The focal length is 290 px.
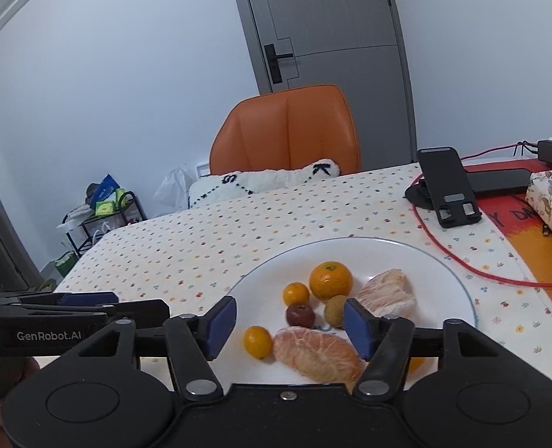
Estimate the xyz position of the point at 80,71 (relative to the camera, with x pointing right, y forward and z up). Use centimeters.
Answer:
(-131.8, 145.5, 102.7)

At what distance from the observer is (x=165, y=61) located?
1.471 m

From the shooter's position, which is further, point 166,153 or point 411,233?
point 166,153

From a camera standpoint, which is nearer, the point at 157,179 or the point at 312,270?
the point at 312,270

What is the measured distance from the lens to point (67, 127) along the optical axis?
64.40 inches

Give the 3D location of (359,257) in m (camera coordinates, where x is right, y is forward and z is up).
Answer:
(0.081, 0.276, -0.032)

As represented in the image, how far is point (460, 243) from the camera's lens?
28.9 cm

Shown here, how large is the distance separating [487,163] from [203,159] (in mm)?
1599

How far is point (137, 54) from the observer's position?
1.440 m

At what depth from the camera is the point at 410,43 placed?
128.3cm

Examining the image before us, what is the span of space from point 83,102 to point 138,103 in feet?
1.509

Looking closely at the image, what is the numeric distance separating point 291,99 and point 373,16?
42.40 inches

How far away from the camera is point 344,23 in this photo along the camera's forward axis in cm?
134.4

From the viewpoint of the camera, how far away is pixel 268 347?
0.220 m

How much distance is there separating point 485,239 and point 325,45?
153.0 cm

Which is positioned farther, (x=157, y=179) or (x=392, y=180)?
(x=157, y=179)

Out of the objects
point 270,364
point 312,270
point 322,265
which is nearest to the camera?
point 270,364

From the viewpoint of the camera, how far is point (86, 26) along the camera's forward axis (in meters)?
1.299

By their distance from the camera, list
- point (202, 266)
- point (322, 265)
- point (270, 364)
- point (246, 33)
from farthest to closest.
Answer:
point (246, 33) → point (202, 266) → point (322, 265) → point (270, 364)

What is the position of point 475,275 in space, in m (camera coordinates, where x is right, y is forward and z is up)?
(0.197, 0.240, -0.050)

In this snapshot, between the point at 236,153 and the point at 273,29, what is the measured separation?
39.58 inches

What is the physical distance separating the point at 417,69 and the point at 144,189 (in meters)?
1.860

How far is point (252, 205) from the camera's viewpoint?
1.687ft
